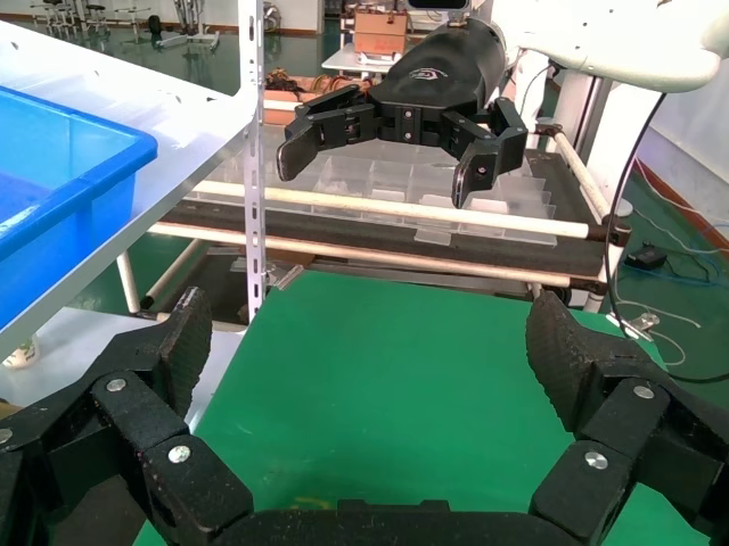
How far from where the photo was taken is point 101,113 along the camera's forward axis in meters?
0.575

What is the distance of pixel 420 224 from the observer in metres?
1.055

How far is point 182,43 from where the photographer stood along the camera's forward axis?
16.981 ft

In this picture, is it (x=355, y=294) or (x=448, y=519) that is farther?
(x=355, y=294)

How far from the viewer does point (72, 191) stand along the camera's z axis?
0.937 ft

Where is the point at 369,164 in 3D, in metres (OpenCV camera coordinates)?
(0.011, -0.267, 1.222)

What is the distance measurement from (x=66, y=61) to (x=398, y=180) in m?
0.701

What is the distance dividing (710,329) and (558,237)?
167.4cm

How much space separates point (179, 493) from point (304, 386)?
58.6 cm

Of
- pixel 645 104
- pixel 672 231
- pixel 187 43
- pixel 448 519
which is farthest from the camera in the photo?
pixel 187 43

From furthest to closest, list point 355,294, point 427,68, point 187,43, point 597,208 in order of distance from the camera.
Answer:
point 187,43, point 597,208, point 355,294, point 427,68

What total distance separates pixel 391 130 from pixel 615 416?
10.51 inches

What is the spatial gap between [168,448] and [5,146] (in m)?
0.414

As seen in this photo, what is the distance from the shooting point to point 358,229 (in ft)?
3.504

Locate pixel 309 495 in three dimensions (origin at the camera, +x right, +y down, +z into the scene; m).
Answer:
(-0.060, 0.239, 0.524)

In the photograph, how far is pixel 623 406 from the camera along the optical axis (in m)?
0.103

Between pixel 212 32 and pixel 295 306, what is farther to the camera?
pixel 212 32

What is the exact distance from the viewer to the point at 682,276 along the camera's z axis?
2.573 m

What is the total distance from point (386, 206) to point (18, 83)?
2.123 feet

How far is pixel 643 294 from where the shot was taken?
2.408 m

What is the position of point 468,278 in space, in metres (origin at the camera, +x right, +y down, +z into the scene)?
(0.231, 0.012, 1.121)

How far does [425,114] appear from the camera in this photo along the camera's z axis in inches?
12.59

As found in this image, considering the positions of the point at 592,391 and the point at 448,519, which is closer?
the point at 448,519
